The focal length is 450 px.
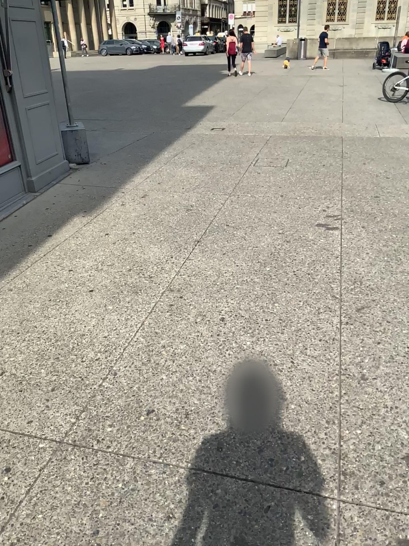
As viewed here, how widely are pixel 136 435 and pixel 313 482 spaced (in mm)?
737

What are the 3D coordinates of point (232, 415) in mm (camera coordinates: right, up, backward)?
(127, -659, -2006)

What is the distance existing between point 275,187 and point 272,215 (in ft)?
2.41

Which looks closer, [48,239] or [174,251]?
[174,251]

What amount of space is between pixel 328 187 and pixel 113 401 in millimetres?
3412

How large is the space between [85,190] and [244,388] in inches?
137

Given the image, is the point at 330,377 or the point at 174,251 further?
the point at 174,251

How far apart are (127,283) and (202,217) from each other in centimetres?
128

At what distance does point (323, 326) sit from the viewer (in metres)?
2.58

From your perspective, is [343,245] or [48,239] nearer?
[343,245]

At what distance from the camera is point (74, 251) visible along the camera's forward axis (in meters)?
3.60

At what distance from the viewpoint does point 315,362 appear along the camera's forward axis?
2303mm

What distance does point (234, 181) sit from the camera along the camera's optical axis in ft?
16.3

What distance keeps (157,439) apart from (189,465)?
189mm

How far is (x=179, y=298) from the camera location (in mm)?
2912

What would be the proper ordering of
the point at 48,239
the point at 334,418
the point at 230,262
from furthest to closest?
the point at 48,239
the point at 230,262
the point at 334,418

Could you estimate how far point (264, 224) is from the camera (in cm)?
395

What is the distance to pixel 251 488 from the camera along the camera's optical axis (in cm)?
168

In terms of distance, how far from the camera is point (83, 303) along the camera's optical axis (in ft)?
9.52

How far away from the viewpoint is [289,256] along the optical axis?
3.39m

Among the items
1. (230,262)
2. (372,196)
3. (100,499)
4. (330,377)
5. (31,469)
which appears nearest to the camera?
(100,499)

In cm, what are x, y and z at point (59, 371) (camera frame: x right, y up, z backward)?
(-73, -53, -231)

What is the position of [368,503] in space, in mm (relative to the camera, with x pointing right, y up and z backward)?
(586, -839, -1610)
